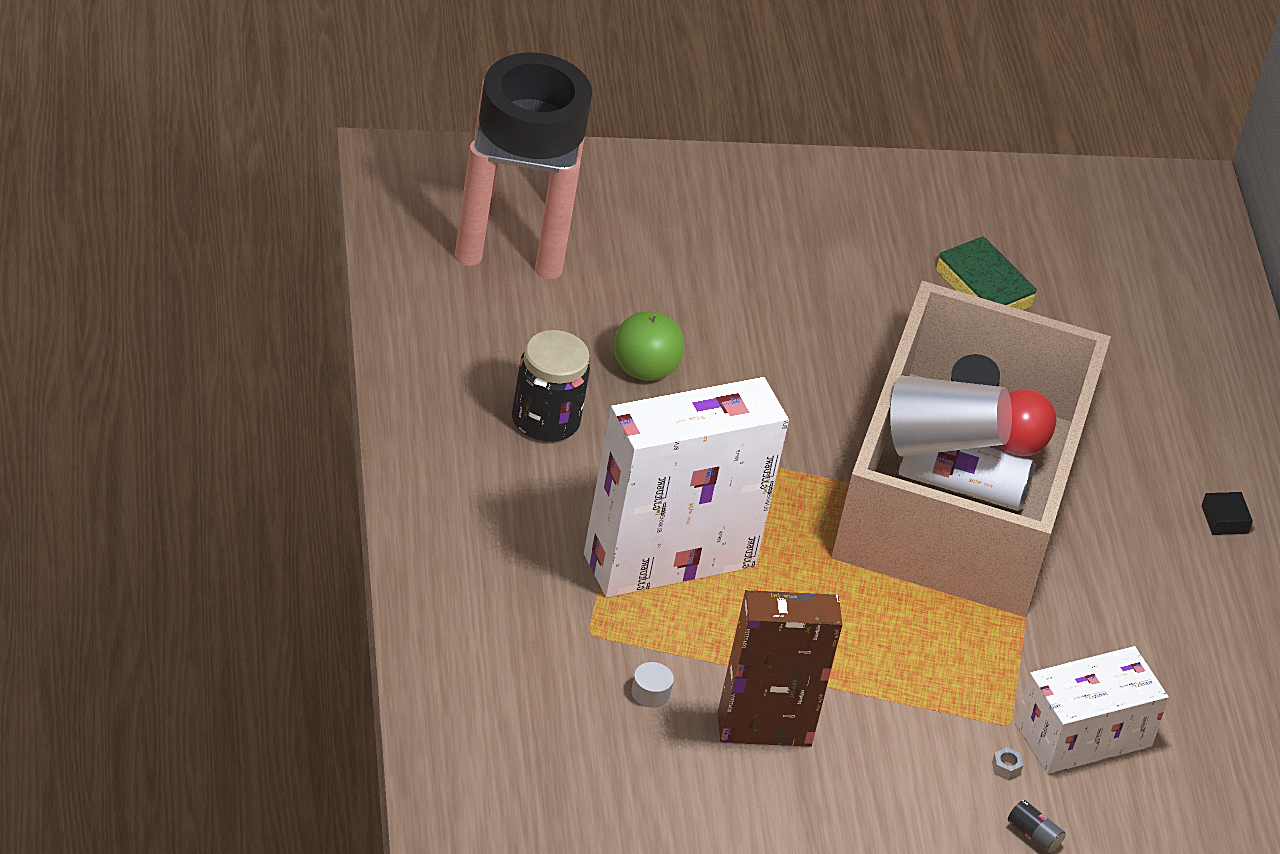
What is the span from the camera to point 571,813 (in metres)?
3.795

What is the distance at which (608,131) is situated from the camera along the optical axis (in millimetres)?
5490

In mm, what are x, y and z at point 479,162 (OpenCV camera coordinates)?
(-164, -270, 4202)

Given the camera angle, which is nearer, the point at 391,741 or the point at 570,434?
the point at 391,741

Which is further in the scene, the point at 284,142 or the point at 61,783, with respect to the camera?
the point at 284,142

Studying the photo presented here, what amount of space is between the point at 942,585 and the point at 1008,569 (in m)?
0.075

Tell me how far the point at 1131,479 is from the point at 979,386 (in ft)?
0.802

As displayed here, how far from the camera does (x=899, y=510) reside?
4.002 m

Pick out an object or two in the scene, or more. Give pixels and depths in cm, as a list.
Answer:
- sponge [985, 274]: 436.4 cm

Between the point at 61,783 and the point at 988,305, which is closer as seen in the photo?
the point at 988,305

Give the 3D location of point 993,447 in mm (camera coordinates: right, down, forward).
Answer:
(361, 21, 4211)

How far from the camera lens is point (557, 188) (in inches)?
166.02

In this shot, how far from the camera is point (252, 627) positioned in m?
4.779

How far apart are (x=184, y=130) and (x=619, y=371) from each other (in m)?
1.333

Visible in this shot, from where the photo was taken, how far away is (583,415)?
4167 millimetres

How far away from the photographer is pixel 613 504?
154.60 inches

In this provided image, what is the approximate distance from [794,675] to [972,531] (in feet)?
0.926

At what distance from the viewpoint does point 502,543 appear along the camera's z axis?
4.025m
